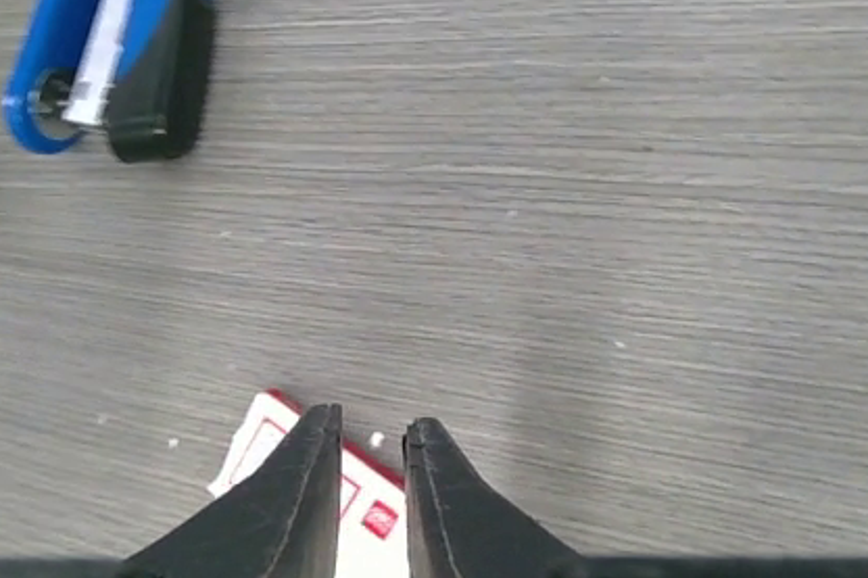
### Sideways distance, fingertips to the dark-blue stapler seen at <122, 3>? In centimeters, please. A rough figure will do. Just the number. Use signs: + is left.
10

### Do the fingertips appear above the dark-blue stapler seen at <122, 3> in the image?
no

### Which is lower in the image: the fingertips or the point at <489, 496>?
the point at <489, 496>

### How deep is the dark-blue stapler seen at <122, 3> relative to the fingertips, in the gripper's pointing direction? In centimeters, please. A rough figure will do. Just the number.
21

